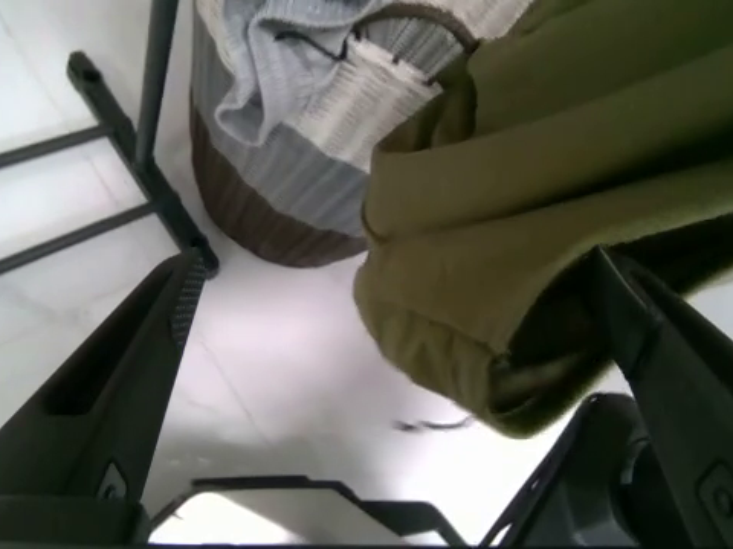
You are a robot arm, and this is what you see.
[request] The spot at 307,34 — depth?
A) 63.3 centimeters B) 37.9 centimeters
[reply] B
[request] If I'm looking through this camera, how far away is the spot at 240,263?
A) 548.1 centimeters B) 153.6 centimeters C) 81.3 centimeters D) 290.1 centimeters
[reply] C
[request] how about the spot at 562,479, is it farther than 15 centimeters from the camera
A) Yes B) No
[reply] A
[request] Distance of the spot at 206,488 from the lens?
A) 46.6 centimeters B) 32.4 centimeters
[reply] A
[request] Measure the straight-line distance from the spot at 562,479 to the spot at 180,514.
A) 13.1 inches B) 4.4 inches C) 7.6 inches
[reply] A
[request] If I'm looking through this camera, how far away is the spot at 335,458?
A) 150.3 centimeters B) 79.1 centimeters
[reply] B
